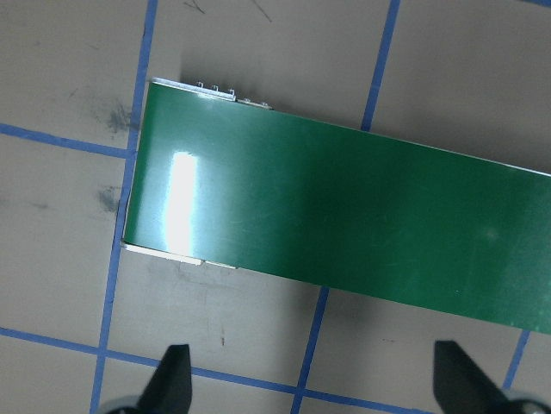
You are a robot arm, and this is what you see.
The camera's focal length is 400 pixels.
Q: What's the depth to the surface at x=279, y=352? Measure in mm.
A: It's 470 millimetres away.
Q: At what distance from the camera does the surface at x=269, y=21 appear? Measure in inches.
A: Roughly 16.1 inches from the viewpoint.
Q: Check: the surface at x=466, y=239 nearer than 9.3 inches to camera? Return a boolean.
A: False
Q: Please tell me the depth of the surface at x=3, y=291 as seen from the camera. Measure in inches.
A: The surface at x=3, y=291 sits about 18.1 inches away.
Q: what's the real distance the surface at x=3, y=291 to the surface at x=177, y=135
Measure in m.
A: ~0.298 metres
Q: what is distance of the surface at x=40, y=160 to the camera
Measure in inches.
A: The camera is 17.1 inches from the surface at x=40, y=160.
